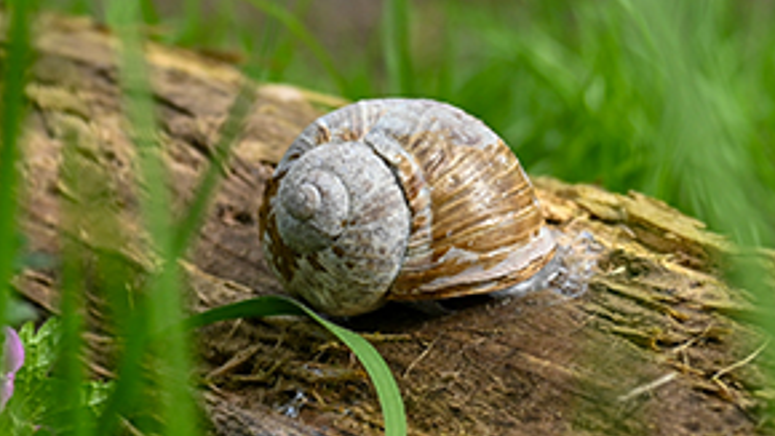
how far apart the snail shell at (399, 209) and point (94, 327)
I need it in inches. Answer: 2.2in
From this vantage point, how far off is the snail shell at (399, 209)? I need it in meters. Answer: Estimated at 0.262m.
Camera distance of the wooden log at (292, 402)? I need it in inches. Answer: Close to 10.2in.
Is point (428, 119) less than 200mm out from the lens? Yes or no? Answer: no
